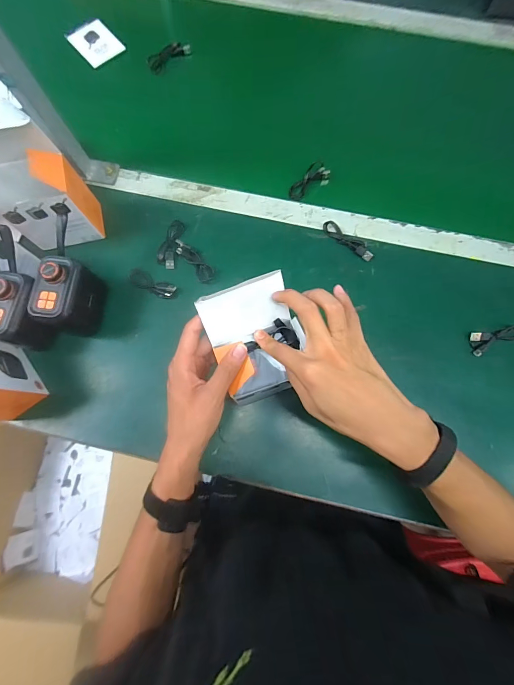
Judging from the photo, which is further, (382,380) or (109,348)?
(109,348)

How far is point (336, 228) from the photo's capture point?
0.521 m

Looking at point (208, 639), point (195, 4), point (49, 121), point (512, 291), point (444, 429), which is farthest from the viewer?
point (195, 4)

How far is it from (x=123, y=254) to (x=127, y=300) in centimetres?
7.8

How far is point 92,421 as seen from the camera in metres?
0.465

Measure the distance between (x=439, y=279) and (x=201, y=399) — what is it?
401mm

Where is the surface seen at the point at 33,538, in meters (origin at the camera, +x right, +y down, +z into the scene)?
(-0.688, 0.604, 1.029)

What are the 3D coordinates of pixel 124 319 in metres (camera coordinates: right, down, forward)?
(-0.196, -0.035, 0.497)

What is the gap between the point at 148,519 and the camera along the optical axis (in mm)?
355

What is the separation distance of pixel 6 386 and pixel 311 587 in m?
0.407

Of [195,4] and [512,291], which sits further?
[195,4]

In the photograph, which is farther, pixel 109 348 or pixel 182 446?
pixel 109 348

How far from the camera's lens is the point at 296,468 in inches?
18.02

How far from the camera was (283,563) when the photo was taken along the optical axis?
0.363 metres

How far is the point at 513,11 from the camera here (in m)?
0.621

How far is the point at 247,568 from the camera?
0.359m

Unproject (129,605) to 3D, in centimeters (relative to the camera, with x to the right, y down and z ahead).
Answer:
(-13.1, 27.0, 34.4)

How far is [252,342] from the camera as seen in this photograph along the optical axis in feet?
1.272

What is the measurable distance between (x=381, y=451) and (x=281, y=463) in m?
0.178

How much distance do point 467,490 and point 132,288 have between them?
1.589 ft

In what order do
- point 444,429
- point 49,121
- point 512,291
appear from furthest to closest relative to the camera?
1. point 512,291
2. point 49,121
3. point 444,429

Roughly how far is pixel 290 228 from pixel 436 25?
525mm

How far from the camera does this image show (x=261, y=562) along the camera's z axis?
0.368 m
